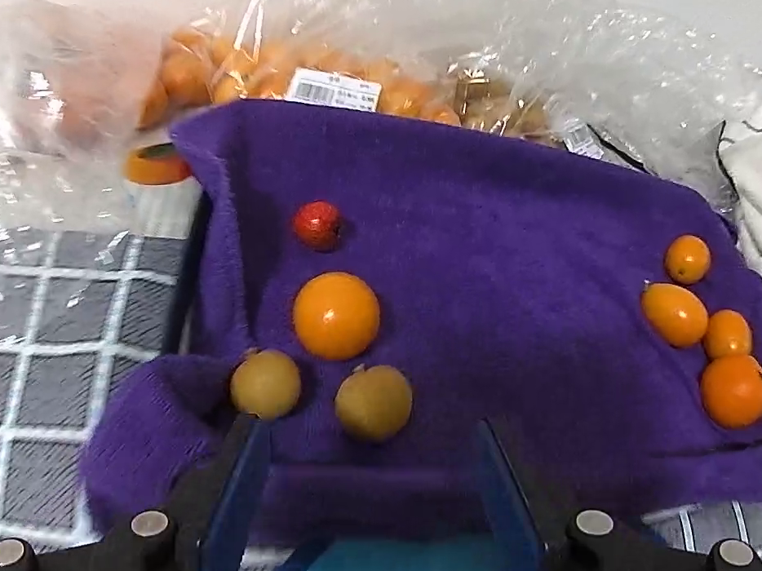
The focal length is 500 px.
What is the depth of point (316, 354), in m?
0.194
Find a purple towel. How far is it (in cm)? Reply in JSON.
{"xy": [502, 239], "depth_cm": 27.4}
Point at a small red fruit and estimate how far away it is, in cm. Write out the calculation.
Position in the image: (319, 224)
Opposite edges: (295, 213), (339, 235)
Size in the image = √((339 − 295)² + (235 − 213)²) = 49 px
True size ≈ 2.3 cm
Distance = focal length × true size / size in the image = 500 × 2.3 / 49 = 23.5 cm
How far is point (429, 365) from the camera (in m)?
0.212
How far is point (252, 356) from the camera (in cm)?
17.9
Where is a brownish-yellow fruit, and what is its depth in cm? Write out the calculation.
Position in the image: (374, 404)
Opposite edges: (334, 403), (412, 403)
Size in the image = 412 − 334 = 78 px
True size ≈ 2.8 cm
Distance = focal length × true size / size in the image = 500 × 2.8 / 78 = 17.9 cm
